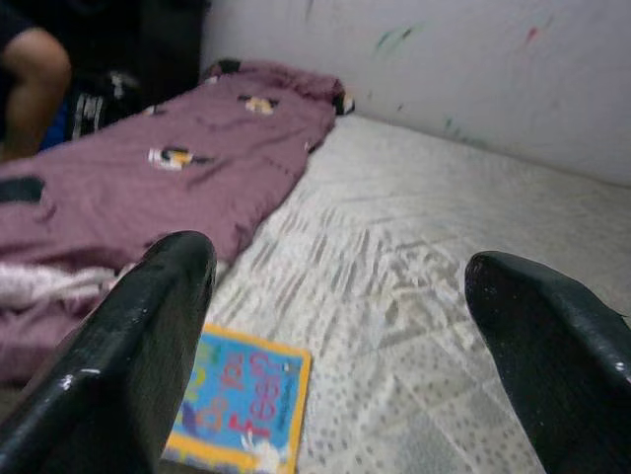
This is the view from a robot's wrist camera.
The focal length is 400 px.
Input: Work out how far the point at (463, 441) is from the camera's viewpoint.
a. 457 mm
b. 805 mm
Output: a. 457 mm
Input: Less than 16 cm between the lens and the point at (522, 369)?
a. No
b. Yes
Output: b. Yes
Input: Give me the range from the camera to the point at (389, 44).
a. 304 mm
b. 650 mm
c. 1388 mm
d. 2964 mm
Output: c. 1388 mm
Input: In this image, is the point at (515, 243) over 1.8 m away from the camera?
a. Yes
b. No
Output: b. No
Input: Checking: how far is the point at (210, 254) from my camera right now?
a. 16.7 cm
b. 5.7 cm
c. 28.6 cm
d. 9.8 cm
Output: d. 9.8 cm
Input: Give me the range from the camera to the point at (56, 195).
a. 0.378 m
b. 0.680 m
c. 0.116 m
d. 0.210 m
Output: b. 0.680 m
